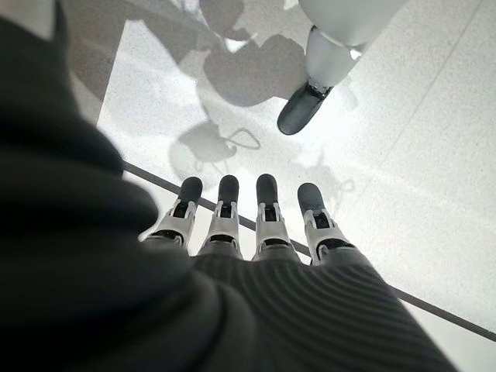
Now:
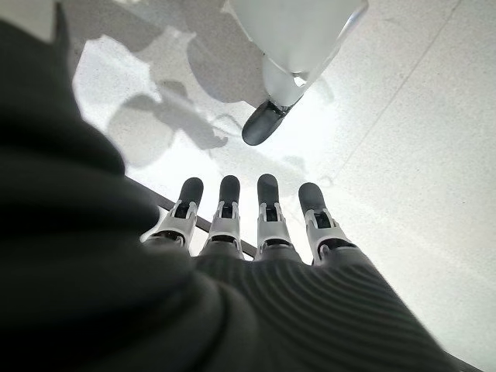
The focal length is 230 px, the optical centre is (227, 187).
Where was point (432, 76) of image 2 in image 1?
[481, 41]
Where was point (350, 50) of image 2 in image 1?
[390, 22]
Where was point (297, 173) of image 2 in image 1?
[340, 160]
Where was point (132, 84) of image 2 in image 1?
[164, 87]
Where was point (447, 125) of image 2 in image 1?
out of view
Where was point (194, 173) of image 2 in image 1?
[230, 170]
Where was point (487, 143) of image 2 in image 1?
out of view
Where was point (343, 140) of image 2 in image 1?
[390, 119]
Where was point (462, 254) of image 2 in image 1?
out of view
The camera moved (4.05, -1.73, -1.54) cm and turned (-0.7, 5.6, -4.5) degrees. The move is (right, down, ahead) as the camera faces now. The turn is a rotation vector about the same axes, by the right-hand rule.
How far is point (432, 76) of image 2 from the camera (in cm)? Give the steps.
Same point in image 1: (481, 41)
Lens distortion: too large to triangulate
Depth ≈ 51.4 cm
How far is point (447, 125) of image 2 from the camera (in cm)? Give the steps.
Same point in image 1: out of view, so can't triangulate
Depth ≈ 53.4 cm
